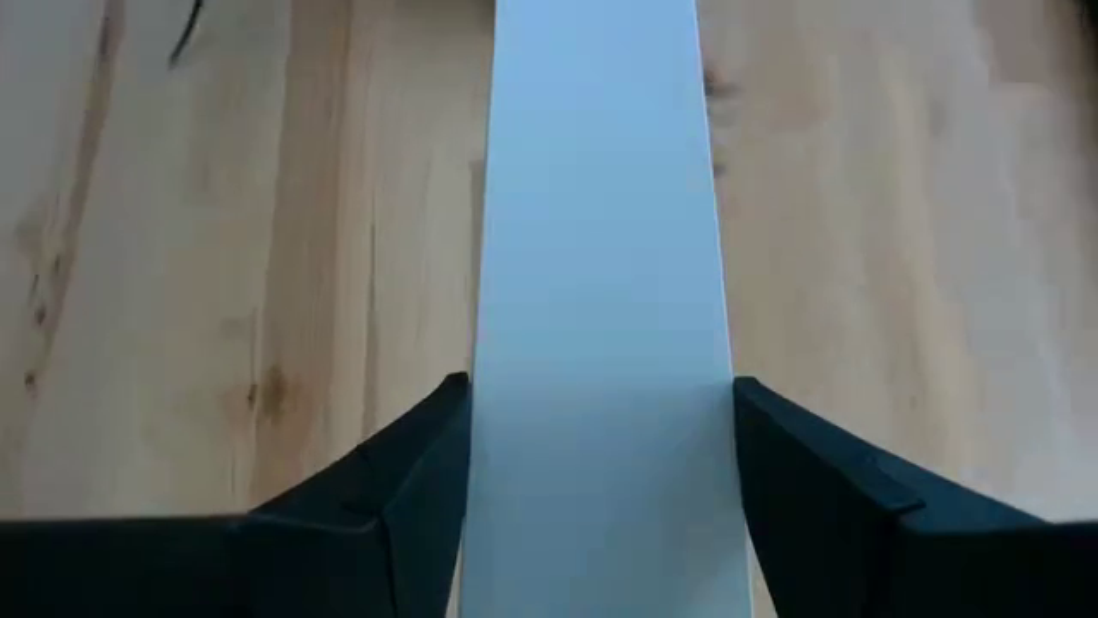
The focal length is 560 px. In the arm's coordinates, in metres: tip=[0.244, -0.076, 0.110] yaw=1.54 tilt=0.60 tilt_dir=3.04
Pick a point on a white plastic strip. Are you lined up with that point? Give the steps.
White plastic strip: at (604, 524)
Going straight down, the gripper lands at: (602, 405)
Offset right in the image ≈ -0.002 m
Offset up in the image ≈ -0.020 m
Image right, in the arm's axes = (cos(yaw), sin(yaw)) = (cos(1.54), sin(1.54)) = (0.031, 1.000)
Image up, in the arm's axes = (-sin(yaw), cos(yaw)) = (-1.000, 0.031)
Move = offset right × image right + offset up × image up = -0.002 × (0.031, 1.000) + (-0.020) × (-1.000, 0.031) = (0.020, -0.003) m
New position = tip + move = (0.244, -0.076) + (0.020, -0.003) = (0.264, -0.079) m
Distance to move = √(0.020² + (-0.003)²) = 0.02022 m
Lined up (within 0.02 m)? 0.02022 ≥ 0.02, so no
